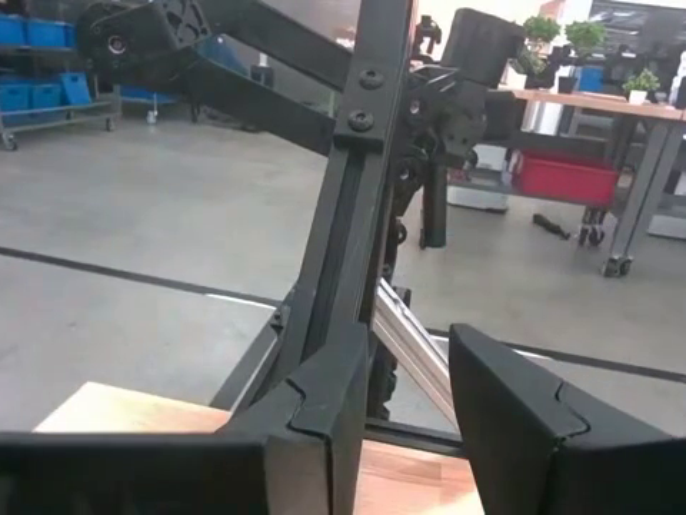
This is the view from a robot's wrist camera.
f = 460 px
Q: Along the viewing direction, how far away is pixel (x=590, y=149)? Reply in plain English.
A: The range from the camera to pixel (x=590, y=149) is 293.0 centimeters.
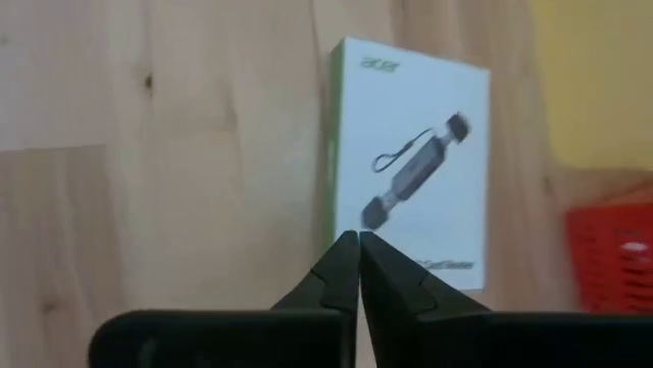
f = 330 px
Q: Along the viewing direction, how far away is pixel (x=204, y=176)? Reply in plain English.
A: The range from the camera to pixel (x=204, y=176) is 14.3 centimeters.
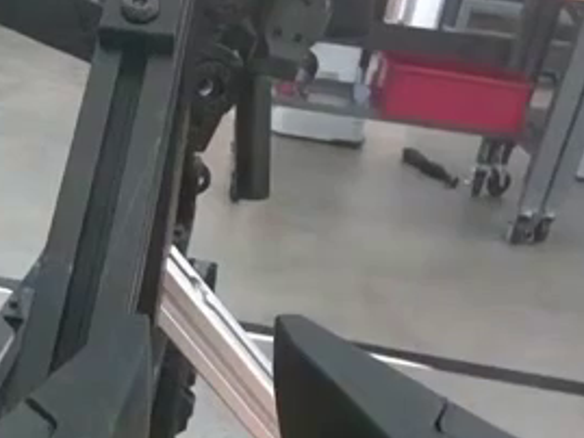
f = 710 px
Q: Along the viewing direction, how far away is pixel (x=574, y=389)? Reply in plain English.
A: The range from the camera to pixel (x=574, y=389) is 217.4 centimeters.
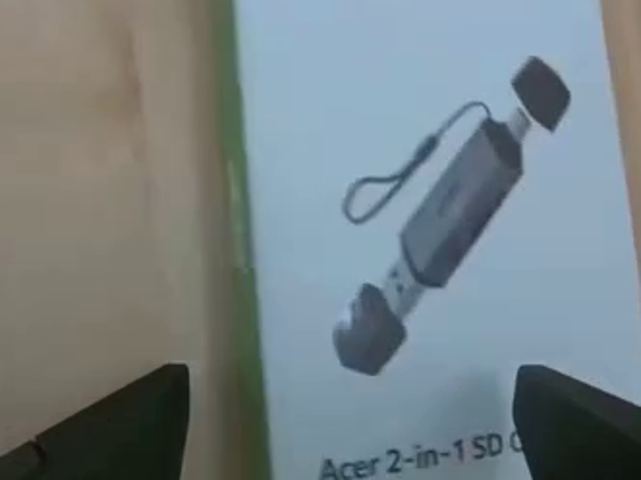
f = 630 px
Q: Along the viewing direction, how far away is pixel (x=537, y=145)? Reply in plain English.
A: The range from the camera to pixel (x=537, y=145) is 12.9 centimeters.
